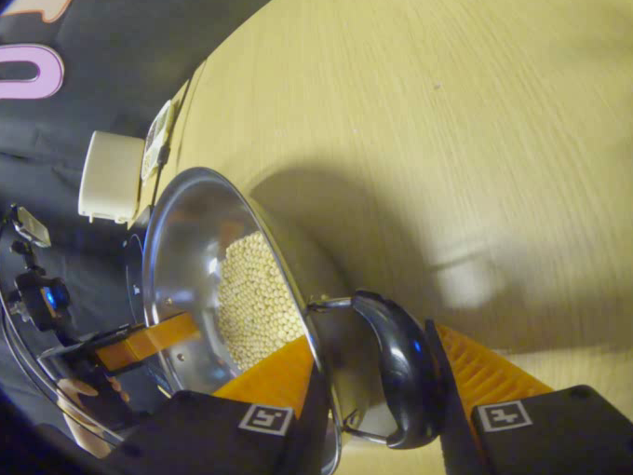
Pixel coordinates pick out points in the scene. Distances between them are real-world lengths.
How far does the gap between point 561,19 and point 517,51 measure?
1.95 inches

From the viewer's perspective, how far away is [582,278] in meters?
0.100

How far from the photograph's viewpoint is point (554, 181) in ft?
0.362

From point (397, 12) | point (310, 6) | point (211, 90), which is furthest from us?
point (211, 90)

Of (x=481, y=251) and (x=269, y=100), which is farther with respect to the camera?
(x=269, y=100)

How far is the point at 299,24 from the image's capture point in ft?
0.876

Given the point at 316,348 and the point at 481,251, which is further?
the point at 481,251

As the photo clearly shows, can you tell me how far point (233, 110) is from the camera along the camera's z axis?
1.121 ft

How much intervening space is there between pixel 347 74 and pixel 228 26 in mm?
378

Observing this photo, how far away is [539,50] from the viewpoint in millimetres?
104

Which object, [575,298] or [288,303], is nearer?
[575,298]

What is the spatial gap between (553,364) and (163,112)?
2.479 feet

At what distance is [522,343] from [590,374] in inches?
1.94

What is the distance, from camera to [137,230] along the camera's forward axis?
0.445m

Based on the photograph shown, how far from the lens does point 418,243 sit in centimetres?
16.7

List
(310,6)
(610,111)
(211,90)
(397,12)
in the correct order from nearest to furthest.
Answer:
(610,111), (397,12), (310,6), (211,90)

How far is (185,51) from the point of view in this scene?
0.428 m

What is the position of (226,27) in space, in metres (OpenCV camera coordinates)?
(-0.189, -0.409, 0.391)

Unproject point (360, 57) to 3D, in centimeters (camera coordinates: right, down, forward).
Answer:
(2.9, -16.5, 19.9)

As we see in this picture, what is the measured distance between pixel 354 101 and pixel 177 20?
431mm

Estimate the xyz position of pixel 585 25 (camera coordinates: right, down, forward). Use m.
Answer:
(0.153, -0.145, 0.075)

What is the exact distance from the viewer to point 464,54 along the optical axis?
140 millimetres

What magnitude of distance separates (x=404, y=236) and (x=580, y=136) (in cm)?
12.2
